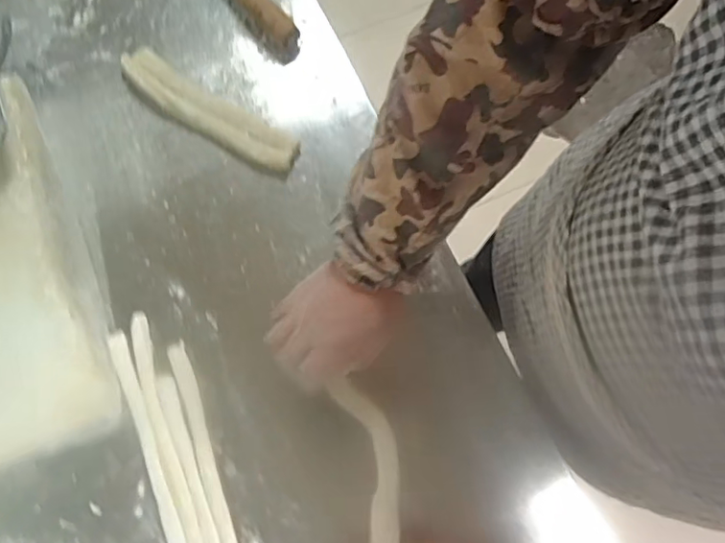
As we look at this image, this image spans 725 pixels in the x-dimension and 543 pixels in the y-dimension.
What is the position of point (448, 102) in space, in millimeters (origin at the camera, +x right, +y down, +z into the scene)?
(58, -116, 391)

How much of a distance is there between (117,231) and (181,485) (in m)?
0.26

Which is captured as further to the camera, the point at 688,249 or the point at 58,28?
the point at 58,28

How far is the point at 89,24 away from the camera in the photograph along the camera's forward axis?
0.63m

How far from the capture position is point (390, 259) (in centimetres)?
46.3

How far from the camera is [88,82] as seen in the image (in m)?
0.62

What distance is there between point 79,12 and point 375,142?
17.18 inches

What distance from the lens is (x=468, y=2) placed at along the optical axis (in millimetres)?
353

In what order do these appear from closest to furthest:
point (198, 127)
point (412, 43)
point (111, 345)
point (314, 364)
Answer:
point (412, 43), point (314, 364), point (111, 345), point (198, 127)

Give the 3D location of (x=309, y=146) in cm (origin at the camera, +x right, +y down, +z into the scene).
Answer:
(-5.8, -13.5, 60.9)

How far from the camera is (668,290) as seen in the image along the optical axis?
26.7cm

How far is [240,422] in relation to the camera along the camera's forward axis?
540mm

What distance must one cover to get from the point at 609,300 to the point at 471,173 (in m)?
0.13

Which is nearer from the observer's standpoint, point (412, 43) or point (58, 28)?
point (412, 43)

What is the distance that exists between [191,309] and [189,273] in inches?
1.50

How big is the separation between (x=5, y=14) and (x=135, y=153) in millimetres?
246

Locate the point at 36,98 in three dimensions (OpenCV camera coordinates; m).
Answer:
(-0.363, -0.193, 0.598)

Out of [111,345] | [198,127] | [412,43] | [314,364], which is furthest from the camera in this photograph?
[198,127]

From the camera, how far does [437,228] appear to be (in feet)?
1.47

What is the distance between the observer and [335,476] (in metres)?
0.55

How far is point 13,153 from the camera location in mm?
542

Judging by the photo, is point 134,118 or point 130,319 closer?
point 130,319

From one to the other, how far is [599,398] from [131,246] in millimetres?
447
